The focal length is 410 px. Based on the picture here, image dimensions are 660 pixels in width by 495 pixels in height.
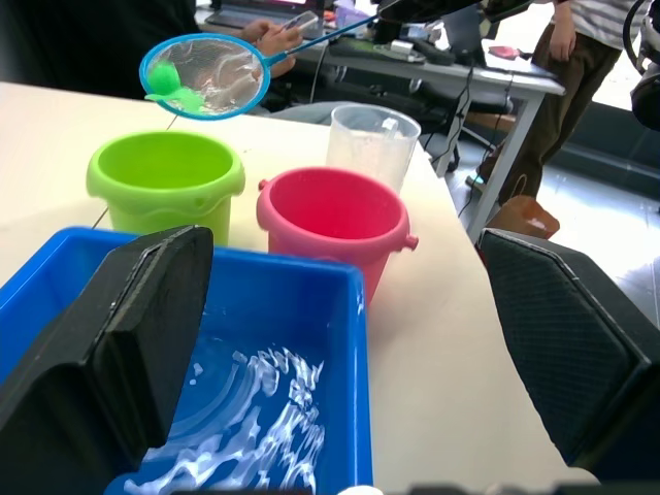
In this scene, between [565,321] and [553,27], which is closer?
[565,321]

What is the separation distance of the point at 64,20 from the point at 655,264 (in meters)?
2.209

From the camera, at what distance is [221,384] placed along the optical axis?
0.234 m

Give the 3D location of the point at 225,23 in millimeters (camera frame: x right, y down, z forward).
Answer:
(-296, -644, 1149)

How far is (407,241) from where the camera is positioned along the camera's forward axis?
0.905 feet

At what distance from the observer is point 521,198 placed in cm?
145.2

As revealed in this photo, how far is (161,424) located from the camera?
0.068 metres

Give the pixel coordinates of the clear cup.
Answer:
(372, 144)

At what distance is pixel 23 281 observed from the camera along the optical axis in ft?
0.674

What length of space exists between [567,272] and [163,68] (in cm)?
27.1

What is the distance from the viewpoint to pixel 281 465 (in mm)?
200

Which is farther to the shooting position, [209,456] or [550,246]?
[209,456]

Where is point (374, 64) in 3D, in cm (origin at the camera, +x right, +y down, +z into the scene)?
(12.0, -47.9, 105.1)

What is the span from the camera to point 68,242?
235 millimetres

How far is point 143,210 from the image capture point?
265mm

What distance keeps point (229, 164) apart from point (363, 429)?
208 mm

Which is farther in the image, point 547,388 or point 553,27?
point 553,27

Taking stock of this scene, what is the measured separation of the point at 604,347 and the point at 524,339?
0.020 metres
